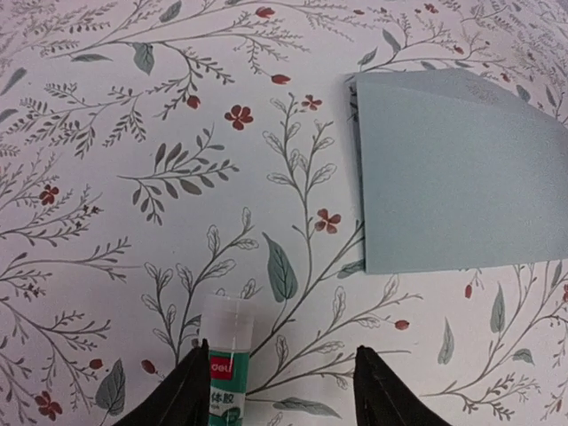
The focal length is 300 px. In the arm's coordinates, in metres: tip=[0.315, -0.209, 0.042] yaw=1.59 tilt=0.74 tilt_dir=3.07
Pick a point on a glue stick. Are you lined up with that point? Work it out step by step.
Glue stick: at (227, 317)
Going straight down, the gripper lands at: (274, 343)
Gap right in the picture ≈ -0.021 m
Gap up in the picture ≈ 0.013 m
Picture right, in the arm's axes = (cos(yaw), sin(yaw)) = (cos(1.59), sin(1.59)) = (-0.019, 1.000)
Picture up, in the arm's axes = (-sin(yaw), cos(yaw)) = (-1.000, -0.019)
Move = gap right × picture right + gap up × picture up = -0.021 × (-0.019, 1.000) + 0.013 × (-1.000, -0.019) = (-0.013, -0.021) m
Goal = tip + move = (0.315, -0.209) + (-0.013, -0.021) = (0.302, -0.230) m
Length of the move = √((-0.013)² + (-0.021)²) = 0.025 m
Lined up (within 0.02 m)? 0.025 ≥ 0.02, so no
